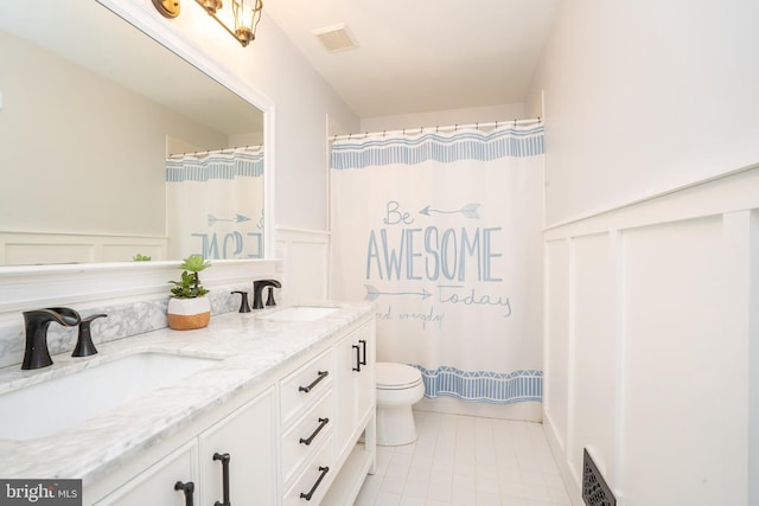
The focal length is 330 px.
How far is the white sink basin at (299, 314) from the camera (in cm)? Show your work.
Opposite edges: (259, 317), (338, 309)
Physical span ≈ 37.9 cm
Span in pixels = sqrt((338 - 259)^2 + (317 - 309)^2) = 79 px
Depth = focal length * physical span / span in pixels = 330 * 37.9 / 79 = 158.3 cm
